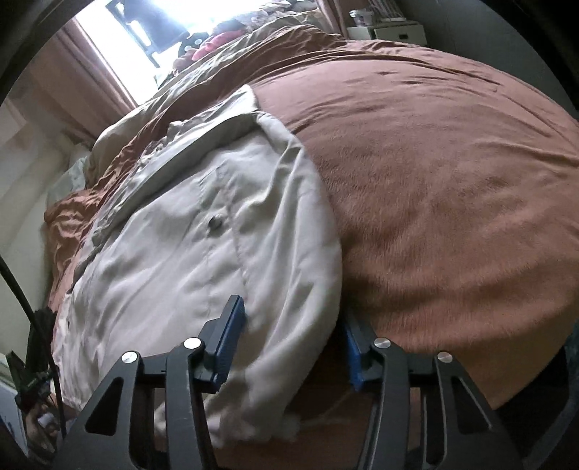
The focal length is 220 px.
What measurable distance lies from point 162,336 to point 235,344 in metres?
0.078

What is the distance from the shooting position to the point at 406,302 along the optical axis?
0.098 m

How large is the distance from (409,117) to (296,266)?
0.185 metres

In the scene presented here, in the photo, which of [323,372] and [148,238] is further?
[148,238]

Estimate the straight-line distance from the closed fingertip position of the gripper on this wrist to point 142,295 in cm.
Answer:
13.7

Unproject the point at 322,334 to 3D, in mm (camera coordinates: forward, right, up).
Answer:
(94, 16, -41)

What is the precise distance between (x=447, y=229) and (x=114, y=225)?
466mm

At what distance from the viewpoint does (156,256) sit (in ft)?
0.654

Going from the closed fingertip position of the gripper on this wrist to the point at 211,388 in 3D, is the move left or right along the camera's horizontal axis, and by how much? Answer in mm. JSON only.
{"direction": "left", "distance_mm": 28}

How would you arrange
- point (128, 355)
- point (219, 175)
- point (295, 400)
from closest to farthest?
1. point (128, 355)
2. point (295, 400)
3. point (219, 175)

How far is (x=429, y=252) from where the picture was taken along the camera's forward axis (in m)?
0.106

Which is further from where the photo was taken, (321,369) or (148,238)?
(148,238)

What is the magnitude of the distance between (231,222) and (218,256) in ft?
0.100

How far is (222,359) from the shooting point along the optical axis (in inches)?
2.97

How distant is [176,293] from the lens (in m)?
0.154

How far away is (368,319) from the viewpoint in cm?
10.3

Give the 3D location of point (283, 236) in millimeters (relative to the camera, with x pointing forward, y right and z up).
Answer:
(137, -2, 4)

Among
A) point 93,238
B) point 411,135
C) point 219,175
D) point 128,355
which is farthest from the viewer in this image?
point 93,238

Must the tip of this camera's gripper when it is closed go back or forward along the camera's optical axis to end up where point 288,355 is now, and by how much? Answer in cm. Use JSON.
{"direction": "back", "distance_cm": 3.9}

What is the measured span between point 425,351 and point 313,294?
0.200 ft

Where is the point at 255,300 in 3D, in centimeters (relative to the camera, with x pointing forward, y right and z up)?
(12.2, -1.7, -3.3)

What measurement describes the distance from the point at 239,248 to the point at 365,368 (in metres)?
0.112

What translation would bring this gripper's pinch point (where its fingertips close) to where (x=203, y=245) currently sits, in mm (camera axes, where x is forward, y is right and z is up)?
(44, -68, 34)

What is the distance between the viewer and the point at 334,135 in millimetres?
190

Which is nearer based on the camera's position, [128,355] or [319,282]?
[128,355]

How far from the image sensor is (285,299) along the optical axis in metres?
0.116

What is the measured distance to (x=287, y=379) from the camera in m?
0.087
